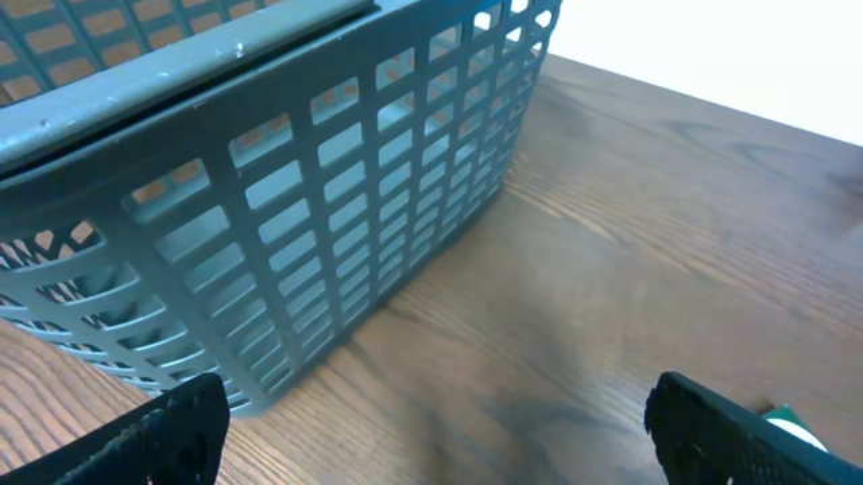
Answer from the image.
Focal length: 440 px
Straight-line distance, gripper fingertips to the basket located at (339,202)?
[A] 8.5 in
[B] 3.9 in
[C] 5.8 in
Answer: C
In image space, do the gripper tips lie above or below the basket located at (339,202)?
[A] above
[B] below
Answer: B
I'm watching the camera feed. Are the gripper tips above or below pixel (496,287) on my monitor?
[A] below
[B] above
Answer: A
